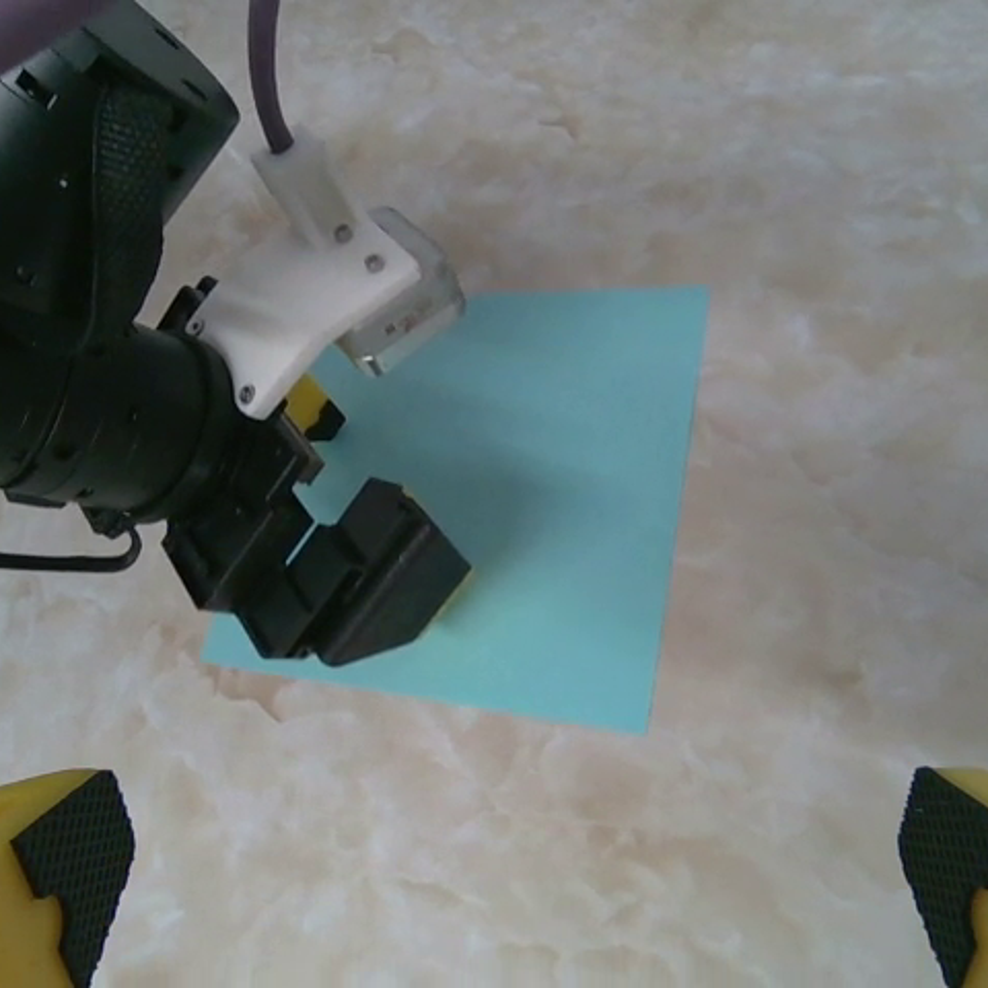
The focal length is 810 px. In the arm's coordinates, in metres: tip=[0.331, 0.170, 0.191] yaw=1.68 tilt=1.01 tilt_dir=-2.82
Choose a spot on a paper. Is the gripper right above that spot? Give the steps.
Paper: pixel (565, 497)
Where the gripper would land: (703, 906)
Gap right in the picture: about -0.037 m
Gap up in the picture: about 0.147 m
Picture right, in the arm's axes = (cos(yaw), sin(yaw)) = (cos(1.68), sin(1.68)) = (-0.109, 0.994)
Picture up, in the arm's axes = (-sin(yaw), cos(yaw)) = (-0.994, -0.109)
Move = gap right * picture right + gap up * picture up = -0.037 * (-0.109, 0.994) + 0.147 * (-0.994, -0.109) = (-0.142, -0.053) m
Target = tip + move = (0.331, 0.170) + (-0.142, -0.053) = (0.189, 0.117) m
Distance to move = sqrt((-0.142)^2 + (-0.053)^2) = 0.152 m
Lined up (within 0.02 m)? 0.152 >= 0.02, so no
